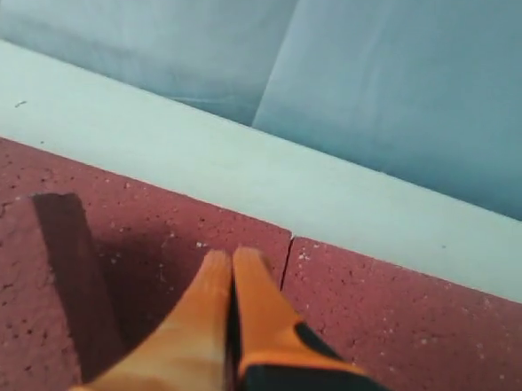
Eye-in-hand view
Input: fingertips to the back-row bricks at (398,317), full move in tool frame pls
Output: right 8.4 cm; down 7.9 cm; forward 8.1 cm
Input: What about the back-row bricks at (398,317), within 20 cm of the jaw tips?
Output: yes
